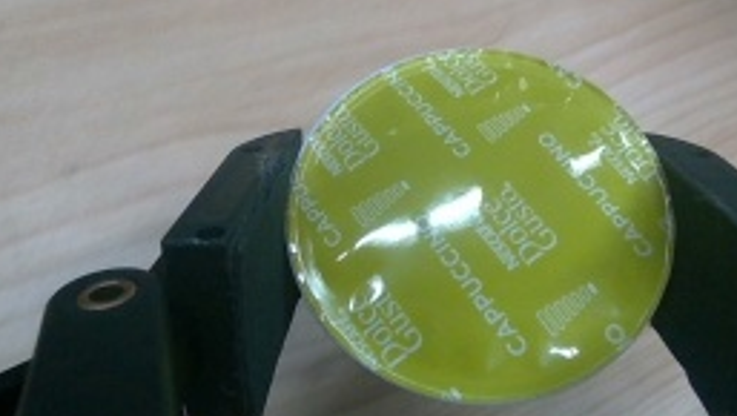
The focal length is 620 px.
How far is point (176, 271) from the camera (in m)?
0.070
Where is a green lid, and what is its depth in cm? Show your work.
Pixel: (480, 216)
Opposite edges: (288, 225), (669, 225)
Span in the image = 669 - 288 = 381 px
True span ~ 5.2 cm
Distance = focal length * true span / span in the image = 620 * 5.2 / 381 = 8.5 cm
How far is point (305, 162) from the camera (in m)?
0.090
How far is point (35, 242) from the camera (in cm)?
14.3
